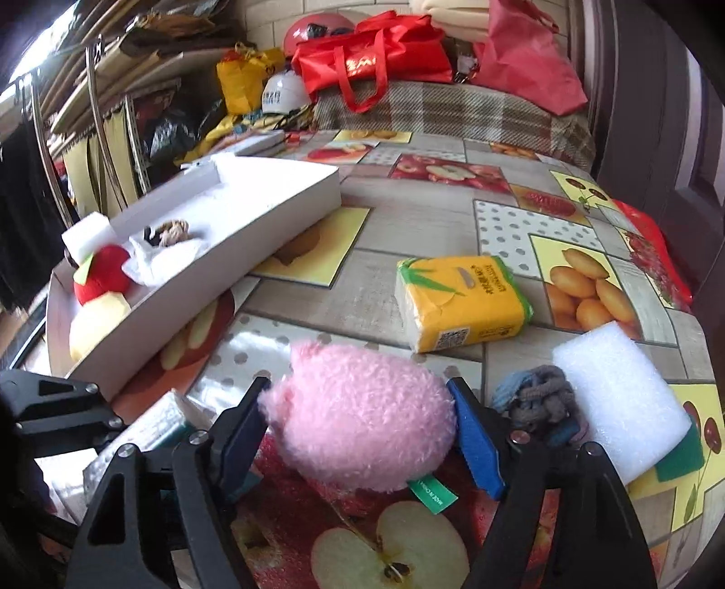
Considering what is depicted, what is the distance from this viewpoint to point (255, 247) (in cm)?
19.9

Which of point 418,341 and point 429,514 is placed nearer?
point 429,514

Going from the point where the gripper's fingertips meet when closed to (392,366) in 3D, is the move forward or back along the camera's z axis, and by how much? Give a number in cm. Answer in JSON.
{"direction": "back", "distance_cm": 3.0}

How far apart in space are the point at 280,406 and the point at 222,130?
3.333ft

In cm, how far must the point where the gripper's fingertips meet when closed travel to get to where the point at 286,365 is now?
4.7

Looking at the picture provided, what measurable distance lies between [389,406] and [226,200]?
332 millimetres

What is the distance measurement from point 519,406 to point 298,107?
0.934 metres

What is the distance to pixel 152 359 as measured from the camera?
5.97 inches

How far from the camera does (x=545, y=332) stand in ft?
0.508

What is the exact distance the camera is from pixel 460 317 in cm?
13.6

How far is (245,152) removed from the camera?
0.387m

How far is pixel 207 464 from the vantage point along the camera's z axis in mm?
62

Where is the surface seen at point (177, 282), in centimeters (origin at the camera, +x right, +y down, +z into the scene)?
(-11.5, -1.6, 15.0)

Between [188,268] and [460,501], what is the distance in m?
0.195

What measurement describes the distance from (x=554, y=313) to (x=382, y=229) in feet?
0.519

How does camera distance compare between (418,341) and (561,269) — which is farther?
(561,269)

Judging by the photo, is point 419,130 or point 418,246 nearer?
point 418,246

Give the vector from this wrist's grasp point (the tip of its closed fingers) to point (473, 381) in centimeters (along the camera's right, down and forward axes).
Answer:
(6.0, 0.3, 0.7)

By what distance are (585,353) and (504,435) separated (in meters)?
0.087

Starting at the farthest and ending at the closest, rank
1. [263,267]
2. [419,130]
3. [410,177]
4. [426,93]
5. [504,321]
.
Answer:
[419,130] → [426,93] → [410,177] → [263,267] → [504,321]

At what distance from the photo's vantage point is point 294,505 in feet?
0.319

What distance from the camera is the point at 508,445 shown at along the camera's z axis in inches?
2.68

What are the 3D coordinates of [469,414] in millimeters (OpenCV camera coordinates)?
(38, 37, 87)

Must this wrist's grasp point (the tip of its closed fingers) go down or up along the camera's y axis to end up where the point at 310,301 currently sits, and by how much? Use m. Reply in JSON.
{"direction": "up", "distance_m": 0.040}

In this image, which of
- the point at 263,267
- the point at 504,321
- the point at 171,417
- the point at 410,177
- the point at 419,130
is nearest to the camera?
the point at 171,417

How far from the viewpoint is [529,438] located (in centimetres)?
6.8

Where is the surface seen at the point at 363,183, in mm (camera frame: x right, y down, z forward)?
(5, -147, 312)
